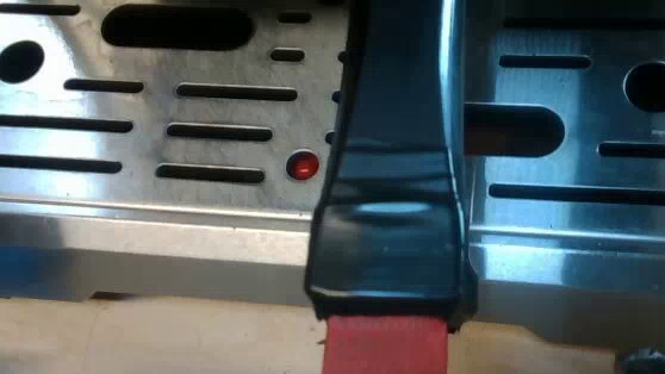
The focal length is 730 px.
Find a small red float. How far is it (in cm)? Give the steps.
Position in the image: (303, 166)
Edge pixels: (286, 165), (318, 165)
Size in the image = 318 − 286 = 32 px
True size ≈ 1.1 cm
Depth = focal length × true size / size in the image = 730 × 1.1 / 32 = 25.1 cm
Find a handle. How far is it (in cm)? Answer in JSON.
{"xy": [387, 199], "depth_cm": 11.7}
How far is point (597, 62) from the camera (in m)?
0.240
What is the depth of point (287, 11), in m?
0.262
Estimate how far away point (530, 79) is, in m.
0.240
